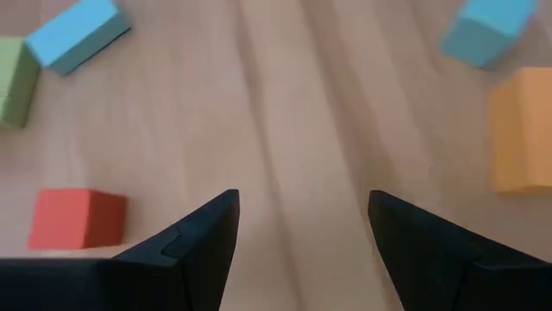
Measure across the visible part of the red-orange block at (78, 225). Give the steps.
Real size ~ 2.9 cm
Edges: (78, 189), (78, 248)
Size in pixels = 248 - 189 = 59 px
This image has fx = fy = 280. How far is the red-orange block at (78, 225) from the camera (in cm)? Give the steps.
Depth = focal length * real size / size in pixels = 280 * 2.9 / 59 = 13.8 cm
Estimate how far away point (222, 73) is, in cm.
18.3
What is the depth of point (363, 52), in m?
0.178
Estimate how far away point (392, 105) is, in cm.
16.8
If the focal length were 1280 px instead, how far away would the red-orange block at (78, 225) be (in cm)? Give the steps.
Depth = focal length * real size / size in pixels = 1280 * 2.9 / 59 = 62.9 cm
